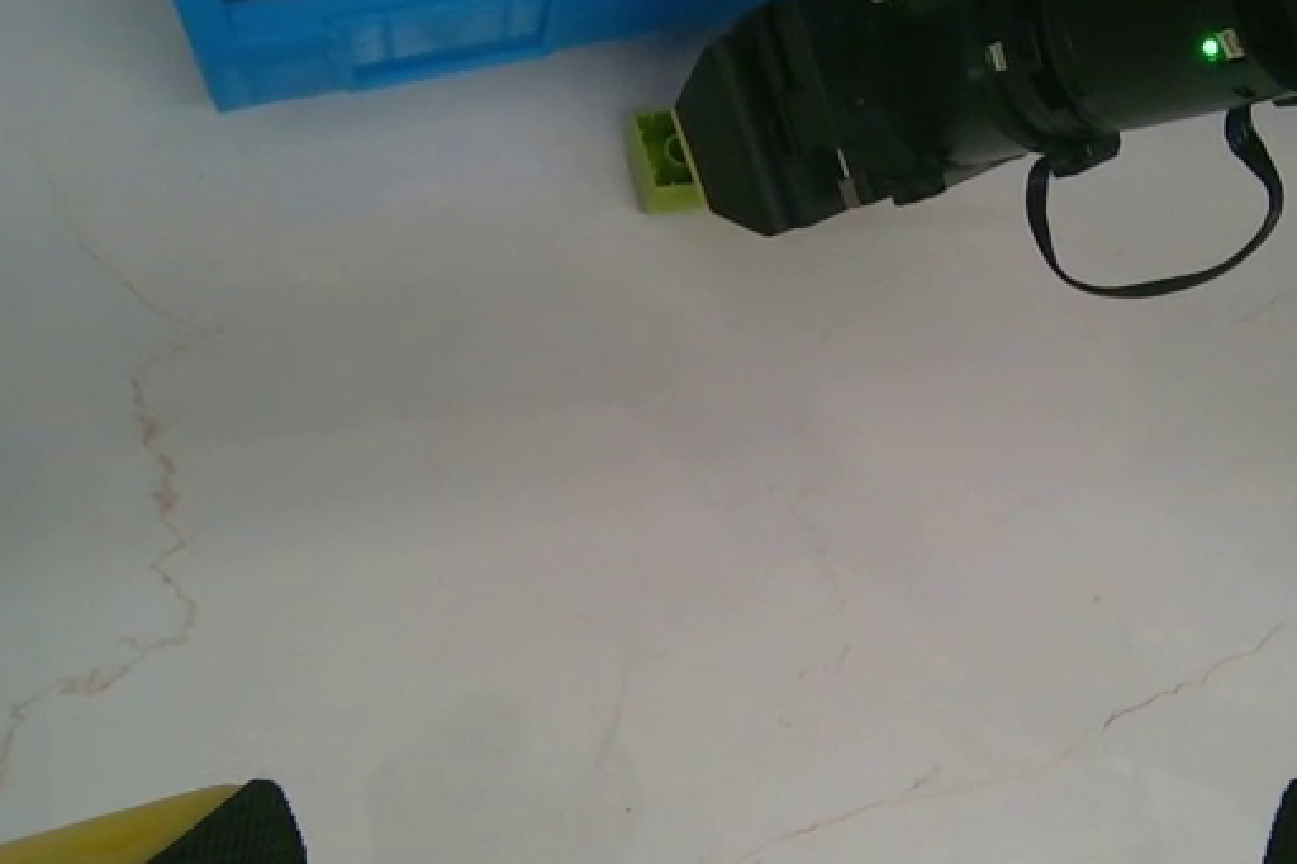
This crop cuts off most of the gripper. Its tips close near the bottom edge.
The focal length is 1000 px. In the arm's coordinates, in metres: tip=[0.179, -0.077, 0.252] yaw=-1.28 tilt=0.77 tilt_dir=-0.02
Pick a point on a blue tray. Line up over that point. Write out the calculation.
Blue tray: pixel (274, 39)
Spot straight below the gripper: (569, 772)
Error right in the picture: about -0.102 m
Error up in the picture: about 0.213 m
Picture right, in the arm's axes = (cos(yaw), sin(yaw)) = (cos(-1.28), sin(-1.28)) = (0.287, -0.958)
Picture up, in the arm's axes = (-sin(yaw), cos(yaw)) = (0.958, 0.287)
Move = error right * picture right + error up * picture up = -0.102 * (0.287, -0.958) + 0.213 * (0.958, 0.287) = (0.175, 0.159) m
Target = tip + move = (0.179, -0.077) + (0.175, 0.159) = (0.354, 0.082) m
Length of the move = sqrt(0.175^2 + 0.159^2) = 0.236 m
Lined up before moving (within 0.02 m)? 0.236 >= 0.02, so no
